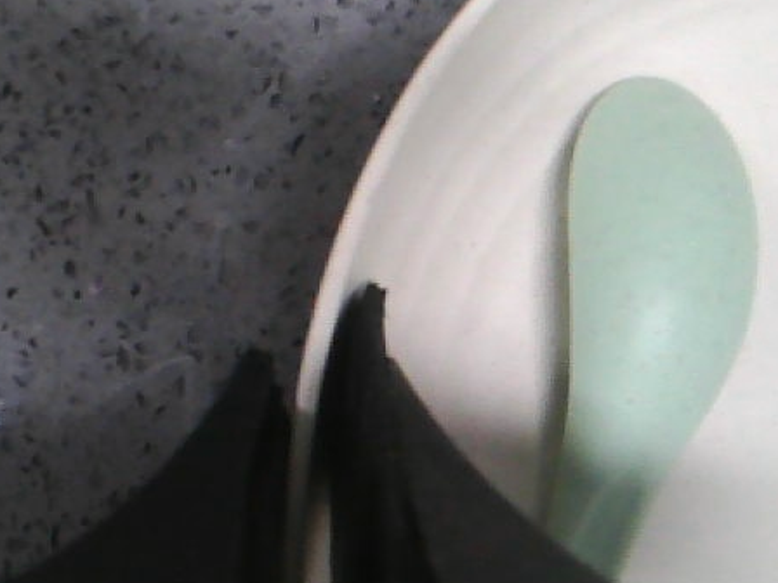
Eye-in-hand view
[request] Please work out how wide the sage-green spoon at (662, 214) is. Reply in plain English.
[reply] The real-world width of the sage-green spoon at (662, 214) is close to 1.3 inches.
